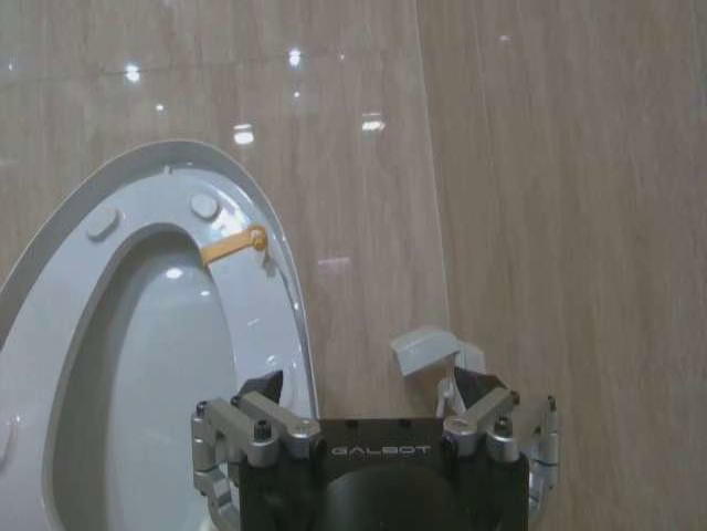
Q1. Depth to the spot at pixel (370, 319), please. Report lengths in inches.
A1. 28.8 inches

Q2. closest to cam between the lid located at (166, 155) and the spot at pixel (84, 328)?
A2. the spot at pixel (84, 328)

Q3. Camera distance of the spot at pixel (452, 347)? Report lengths in inches.
A3. 24.0 inches

Q4. Nearer to camera: the spot at pixel (651, 100), or the spot at pixel (139, 175)?
A4. the spot at pixel (651, 100)

